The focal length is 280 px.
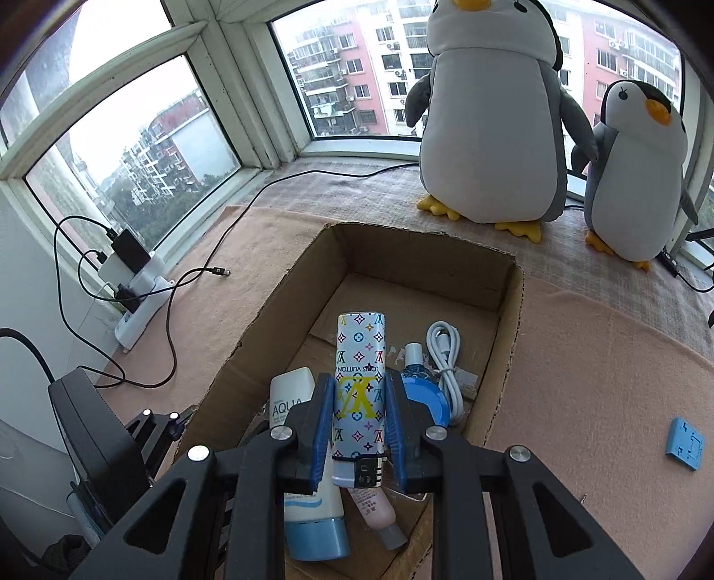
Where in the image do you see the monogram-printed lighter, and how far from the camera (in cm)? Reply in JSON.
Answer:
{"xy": [359, 379], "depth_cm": 11.5}

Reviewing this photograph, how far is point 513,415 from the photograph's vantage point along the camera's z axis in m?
0.171

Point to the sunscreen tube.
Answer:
[292, 401]

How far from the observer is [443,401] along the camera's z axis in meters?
0.159

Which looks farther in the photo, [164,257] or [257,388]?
[164,257]

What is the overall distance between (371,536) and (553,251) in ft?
1.034

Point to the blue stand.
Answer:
(685, 443)

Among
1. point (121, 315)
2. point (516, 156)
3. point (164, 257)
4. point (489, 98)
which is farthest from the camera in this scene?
point (164, 257)

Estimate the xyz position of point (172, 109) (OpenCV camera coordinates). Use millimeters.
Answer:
(-334, -361, 309)

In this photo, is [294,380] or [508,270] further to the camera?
[294,380]

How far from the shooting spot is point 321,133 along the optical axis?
0.469 m

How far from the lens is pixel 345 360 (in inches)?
4.68

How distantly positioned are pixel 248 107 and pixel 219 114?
6.3 centimetres

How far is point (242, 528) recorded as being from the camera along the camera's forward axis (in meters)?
0.043

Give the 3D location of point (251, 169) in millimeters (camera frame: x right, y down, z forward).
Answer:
(-224, -292, 489)

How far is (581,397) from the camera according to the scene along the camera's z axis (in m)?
0.159

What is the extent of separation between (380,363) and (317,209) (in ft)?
1.014

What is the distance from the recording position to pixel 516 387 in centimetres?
18.2

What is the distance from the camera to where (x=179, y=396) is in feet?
0.816

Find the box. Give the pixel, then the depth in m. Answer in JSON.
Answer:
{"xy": [508, 339], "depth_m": 0.150}

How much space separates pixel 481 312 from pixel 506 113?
18.6 centimetres
